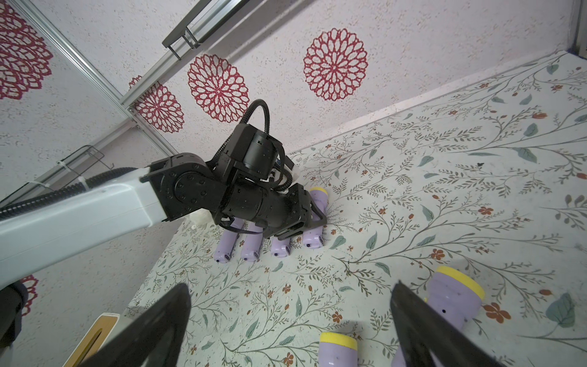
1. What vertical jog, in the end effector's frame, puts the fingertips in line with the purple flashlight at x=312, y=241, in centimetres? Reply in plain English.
The up/down move of the end effector in its own frame that lines it up with the purple flashlight at x=312, y=241 is 18.1 cm down.
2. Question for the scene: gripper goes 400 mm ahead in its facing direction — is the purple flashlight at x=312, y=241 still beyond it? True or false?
false
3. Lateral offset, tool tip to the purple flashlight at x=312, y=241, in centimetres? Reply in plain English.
Relative to the jaws, the side-to-side position of the purple flashlight at x=312, y=241 is 3.9 cm right.
